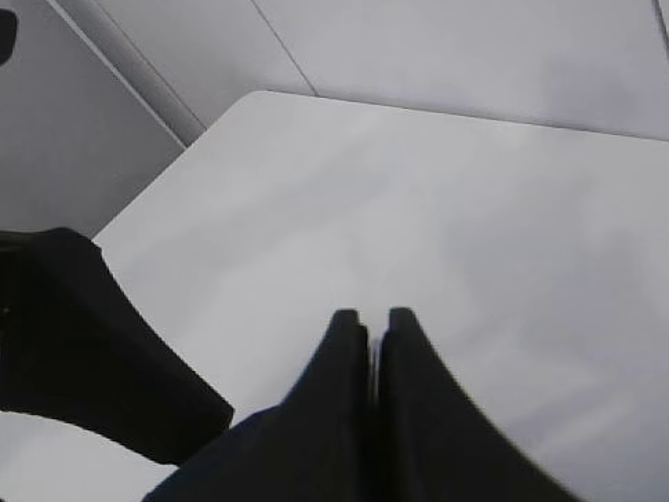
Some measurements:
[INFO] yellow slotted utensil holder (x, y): not visible
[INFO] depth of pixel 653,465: 10.9 inches
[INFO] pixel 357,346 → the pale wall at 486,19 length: 13.7 inches
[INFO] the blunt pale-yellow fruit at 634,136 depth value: not in view
